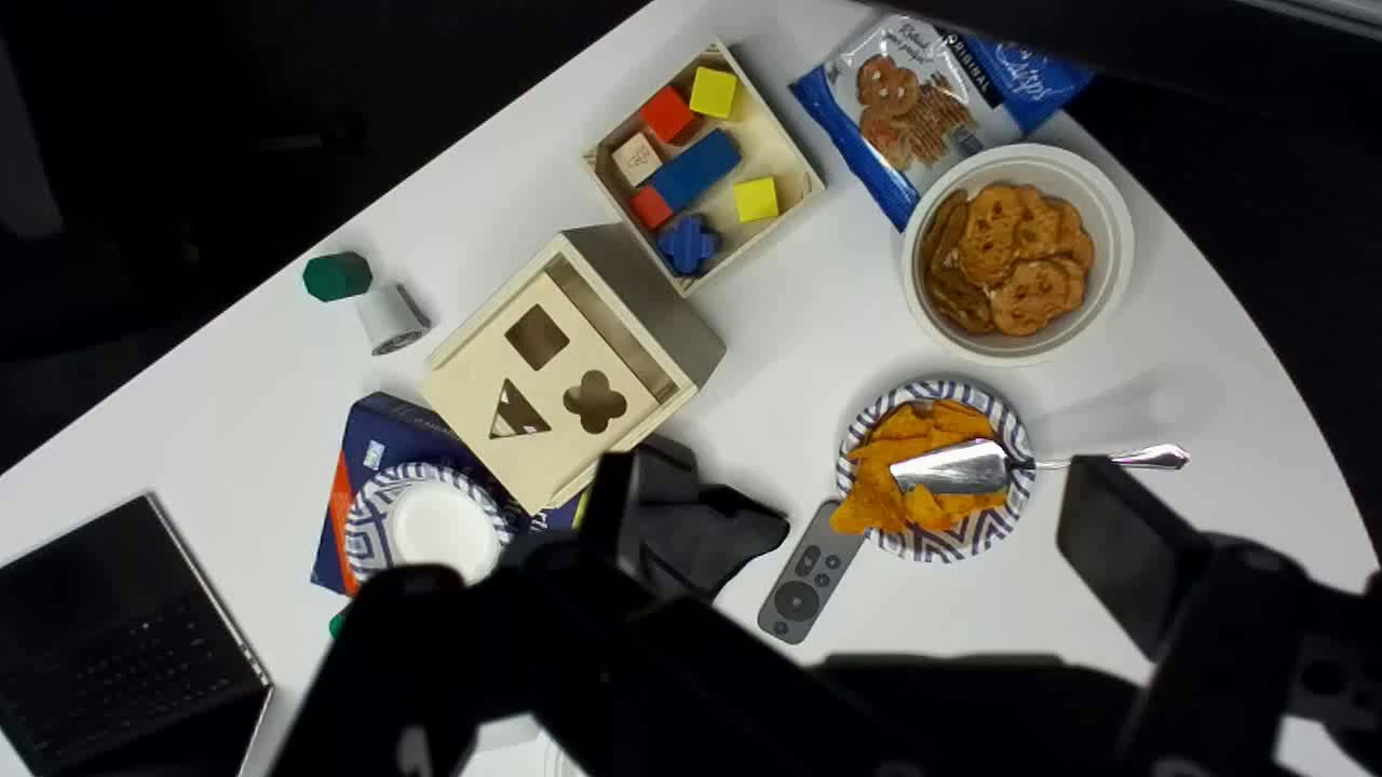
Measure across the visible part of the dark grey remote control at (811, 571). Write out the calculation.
True size ≈ 4.6 cm
Opposite edges: (790, 558), (835, 585)
Size in pixels = sqrt((835 - 790)^2 + (585 - 558)^2) = 52 px
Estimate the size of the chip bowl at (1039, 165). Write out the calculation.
True size ≈ 14.9 cm
Opposite edges: (954, 167), (1075, 337)
Size in pixels = sqrt((1075 - 954)^2 + (337 - 167)^2) = 209 px
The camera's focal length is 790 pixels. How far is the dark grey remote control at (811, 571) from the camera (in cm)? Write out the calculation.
Depth = focal length * true size / size in pixels = 790 * 4.6 / 52 = 69.9 cm
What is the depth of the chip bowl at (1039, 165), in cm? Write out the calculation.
Depth = focal length * true size / size in pixels = 790 * 14.9 / 209 = 56.3 cm
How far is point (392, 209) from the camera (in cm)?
67.7
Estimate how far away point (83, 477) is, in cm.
80.7
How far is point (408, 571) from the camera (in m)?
0.11
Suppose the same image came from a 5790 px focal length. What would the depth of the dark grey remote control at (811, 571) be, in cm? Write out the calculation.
Depth = focal length * true size / size in pixels = 5790 * 4.6 / 52 = 512.2 cm
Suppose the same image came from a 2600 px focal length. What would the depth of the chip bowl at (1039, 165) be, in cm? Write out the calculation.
Depth = focal length * true size / size in pixels = 2600 * 14.9 / 209 = 185.4 cm
